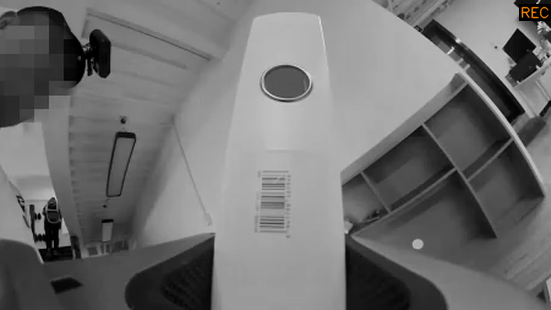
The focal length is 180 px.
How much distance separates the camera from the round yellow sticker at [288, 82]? Its depth is about 10.1cm.
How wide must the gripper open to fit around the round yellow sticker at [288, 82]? Maybe 2.8cm.
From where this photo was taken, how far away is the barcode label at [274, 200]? About 8.1cm from the camera.
